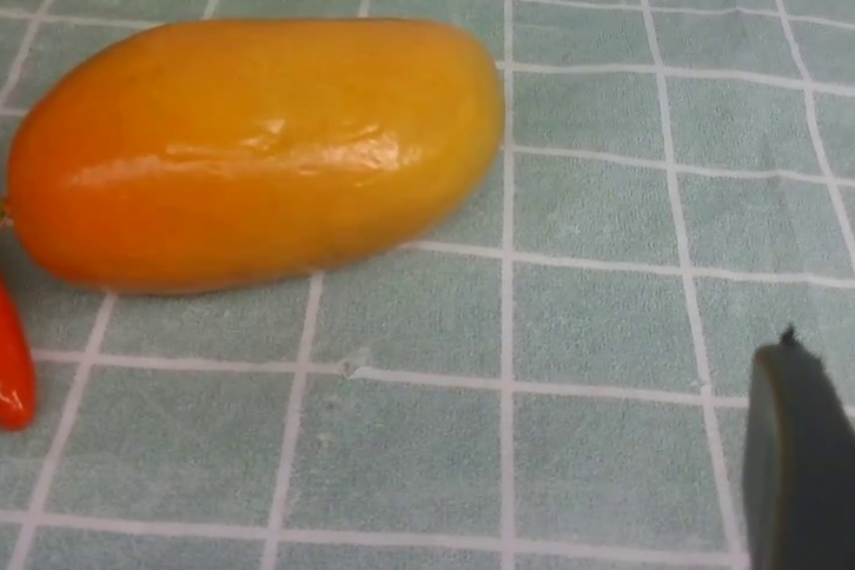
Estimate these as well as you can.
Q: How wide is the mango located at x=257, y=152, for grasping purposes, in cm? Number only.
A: 6
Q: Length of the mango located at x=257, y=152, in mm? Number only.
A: 110
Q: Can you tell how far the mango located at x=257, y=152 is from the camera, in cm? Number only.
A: 23
